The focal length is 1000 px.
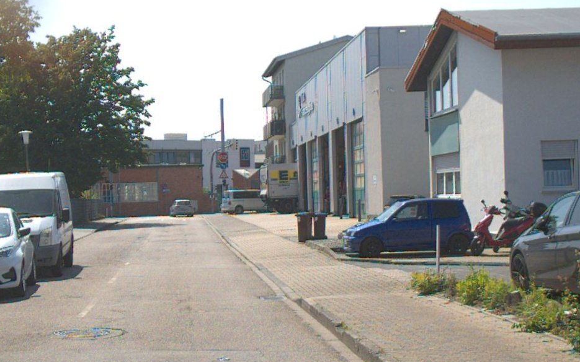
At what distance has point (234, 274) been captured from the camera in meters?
22.6

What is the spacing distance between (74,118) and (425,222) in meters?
43.5

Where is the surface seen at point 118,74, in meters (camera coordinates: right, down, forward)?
(-11.80, -6.99, 68.32)

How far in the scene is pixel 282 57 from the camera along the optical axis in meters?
80.5

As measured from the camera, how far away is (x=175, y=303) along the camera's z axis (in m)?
16.0

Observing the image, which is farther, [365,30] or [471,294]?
[365,30]

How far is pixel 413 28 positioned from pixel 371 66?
2.55 m

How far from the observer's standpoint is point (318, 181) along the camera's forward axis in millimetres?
64290

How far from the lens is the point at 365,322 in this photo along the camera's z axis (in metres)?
12.1

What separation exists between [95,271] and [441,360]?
16.0 metres

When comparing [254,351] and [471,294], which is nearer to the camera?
[254,351]

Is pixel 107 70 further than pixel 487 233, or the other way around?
pixel 107 70

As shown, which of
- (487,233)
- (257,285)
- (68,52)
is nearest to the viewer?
(257,285)

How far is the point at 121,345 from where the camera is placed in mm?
10974

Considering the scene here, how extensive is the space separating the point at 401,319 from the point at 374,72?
35.6m

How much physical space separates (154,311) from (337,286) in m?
4.53

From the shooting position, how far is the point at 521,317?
38.7 ft

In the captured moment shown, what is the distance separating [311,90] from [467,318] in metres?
55.3

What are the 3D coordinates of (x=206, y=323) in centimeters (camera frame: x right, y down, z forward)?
(-109, 179, 1304)

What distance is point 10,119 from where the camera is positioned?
208 ft

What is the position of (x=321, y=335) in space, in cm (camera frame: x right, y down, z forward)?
(37, 177, 1207)

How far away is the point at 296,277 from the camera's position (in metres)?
20.9

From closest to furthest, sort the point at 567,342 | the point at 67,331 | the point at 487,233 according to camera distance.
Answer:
the point at 567,342 → the point at 67,331 → the point at 487,233
